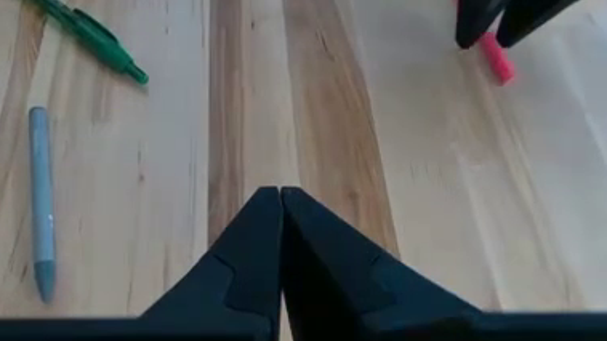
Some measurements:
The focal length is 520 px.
What translation, sideways and vertical only, points the jaws at the green pen? Answer in a sentence.
The in-plane displacement between the gripper axis and the green pen amounts to 9.5 centimetres to the left and 0.9 centimetres up.
What distance along the pointing axis separates the jaws from the green pen? Answer in a sentence.
In the pointing direction, the distance still to close between the jaws and the green pen is 17.5 centimetres.
